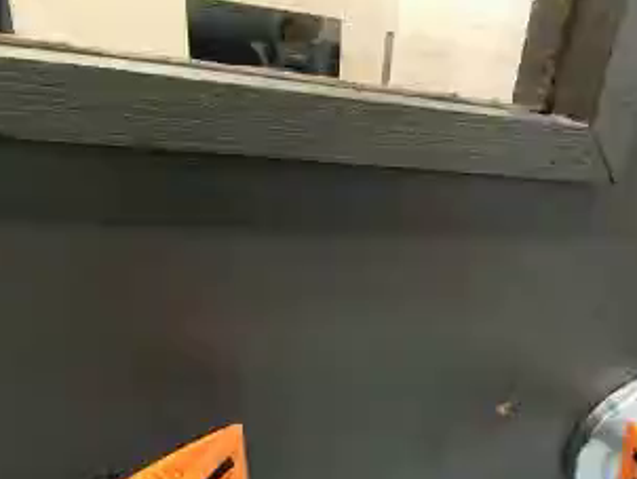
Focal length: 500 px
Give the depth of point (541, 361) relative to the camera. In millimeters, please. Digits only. 209
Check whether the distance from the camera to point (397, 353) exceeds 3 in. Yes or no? Yes
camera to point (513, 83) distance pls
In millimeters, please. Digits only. 181
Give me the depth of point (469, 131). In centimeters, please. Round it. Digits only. 16
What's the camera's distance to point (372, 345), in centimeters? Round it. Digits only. 19
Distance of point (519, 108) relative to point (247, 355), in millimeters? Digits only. 131
